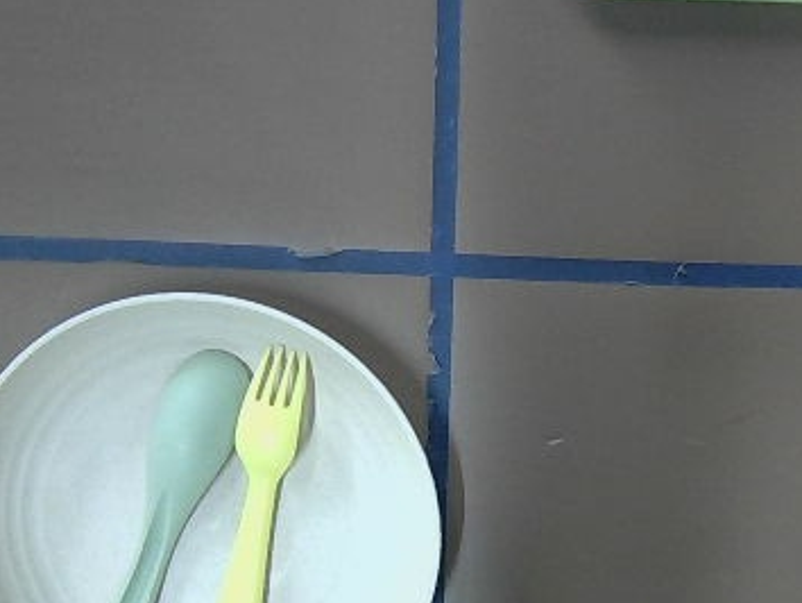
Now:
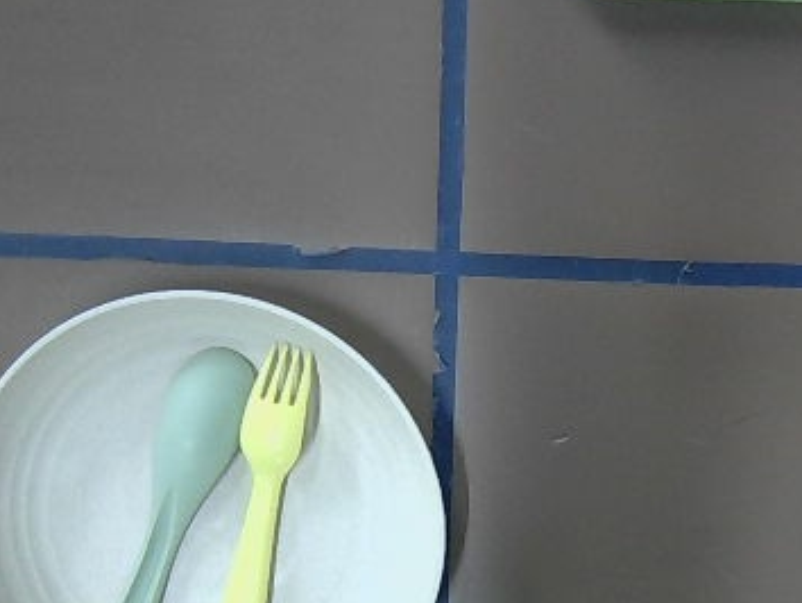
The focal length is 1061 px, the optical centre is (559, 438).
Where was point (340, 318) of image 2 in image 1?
[336, 320]
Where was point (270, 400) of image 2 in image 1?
[265, 402]
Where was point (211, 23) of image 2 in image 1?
[205, 26]
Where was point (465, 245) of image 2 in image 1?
[460, 247]
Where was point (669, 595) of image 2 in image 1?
[665, 595]
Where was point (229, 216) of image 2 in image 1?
[224, 218]
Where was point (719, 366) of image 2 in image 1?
[714, 366]
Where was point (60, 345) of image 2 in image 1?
[54, 348]
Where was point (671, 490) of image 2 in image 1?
[667, 491]
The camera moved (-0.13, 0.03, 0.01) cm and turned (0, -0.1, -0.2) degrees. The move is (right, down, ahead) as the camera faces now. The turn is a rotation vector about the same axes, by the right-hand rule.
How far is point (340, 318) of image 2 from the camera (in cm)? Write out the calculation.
In image 1: (336, 320)
Lens distortion: small
With the camera's turn undone = (336, 320) rotated by (0, 0.1, 0.2) degrees = (338, 319)
Parallax in x = 338 - 340 = -2 px, too small to triangulate
Estimated depth: about 44.8 cm
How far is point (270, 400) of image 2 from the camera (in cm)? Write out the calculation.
In image 1: (265, 402)
Lens distortion: small
With the camera's turn undone = (265, 402) rotated by (0, 0.1, 0.2) degrees = (267, 401)
Parallax in x = 267 - 270 = -3 px, too small to triangulate
Estimated depth: about 43.1 cm
